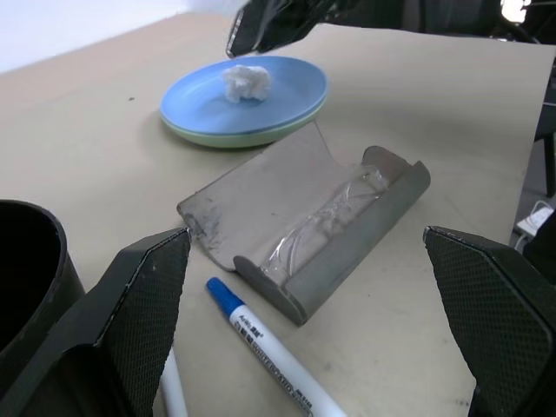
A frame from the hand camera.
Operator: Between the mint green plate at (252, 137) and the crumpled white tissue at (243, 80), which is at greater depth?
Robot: the crumpled white tissue
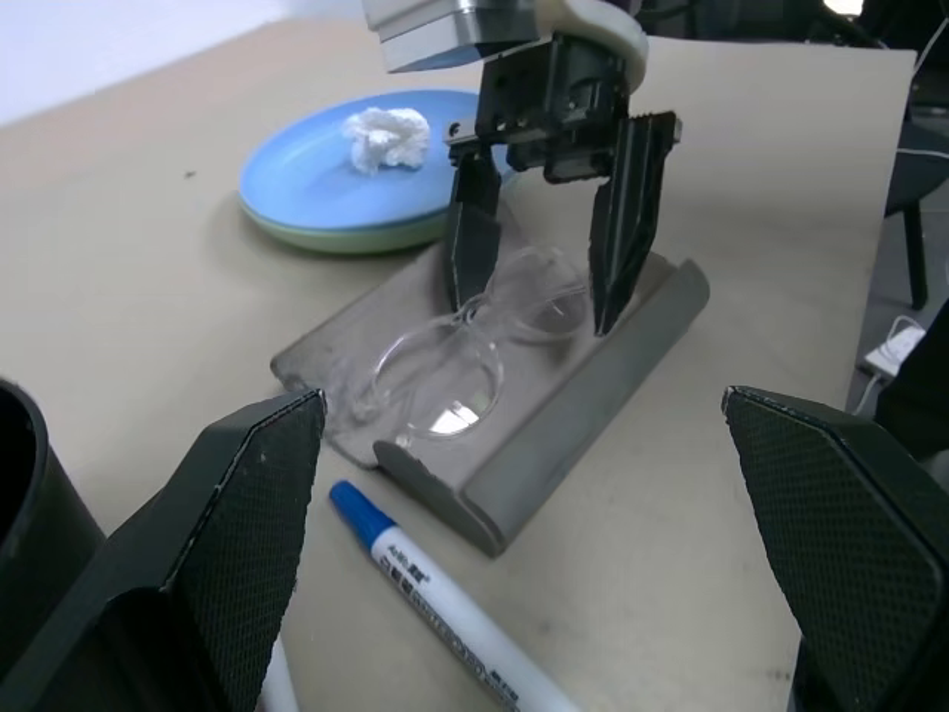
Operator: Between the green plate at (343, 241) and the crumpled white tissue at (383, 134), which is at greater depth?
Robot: the crumpled white tissue
